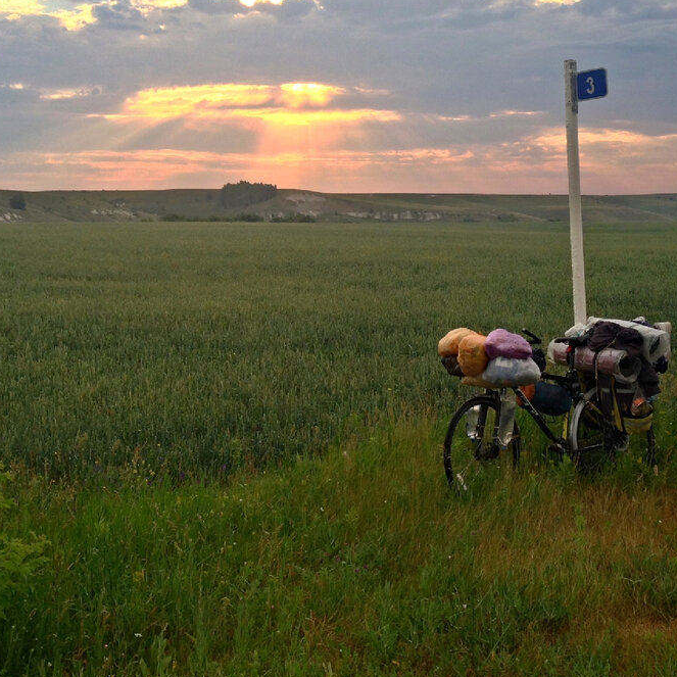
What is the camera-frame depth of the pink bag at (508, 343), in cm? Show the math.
Opposite edges: (484, 345), (530, 345)
Actual size across the view ≈ 36.3 cm
Size in the image = 530 - 484 = 46 px
Focal length ≈ 790 px
Distance = focal length · actual size / size in the image = 790 · 36.3 / 46 = 623.4 cm
